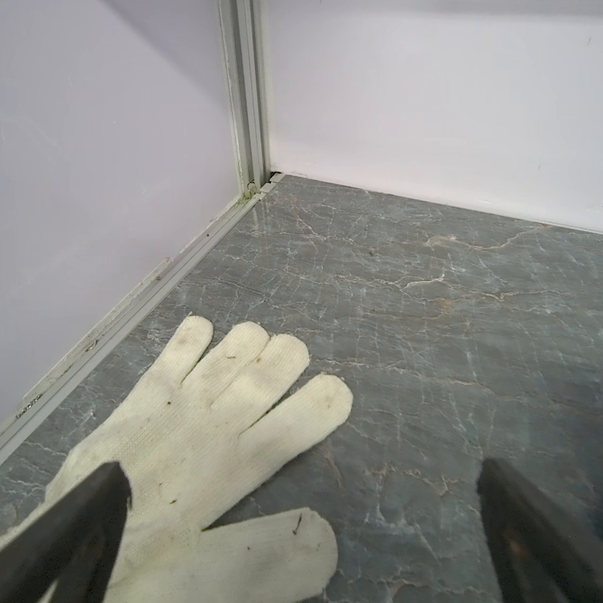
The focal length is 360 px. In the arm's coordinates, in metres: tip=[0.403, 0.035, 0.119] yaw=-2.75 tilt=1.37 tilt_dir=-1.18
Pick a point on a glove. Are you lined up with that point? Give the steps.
Glove: at (210, 408)
Going straight down, the gripper lands at: (296, 601)
Gap right in the picture ≈ -0.053 m
Gap up in the picture ≈ 0.088 m
Picture right, in the arm's axes = (cos(yaw), sin(yaw)) = (cos(-2.75), sin(-2.75)) = (-0.924, -0.382)
Picture up, in the arm's axes = (-sin(yaw), cos(yaw)) = (0.382, -0.924)
Move = gap right * picture right + gap up * picture up = -0.053 * (-0.924, -0.382) + 0.088 * (0.382, -0.924) = (0.083, -0.061) m
Goal = tip + move = (0.403, 0.035) + (0.083, -0.061) = (0.486, -0.026) m
Distance to move = sqrt(0.083^2 + (-0.061)^2) = 0.103 m
Lined up (within 0.02 m)? 0.103 >= 0.02, so no
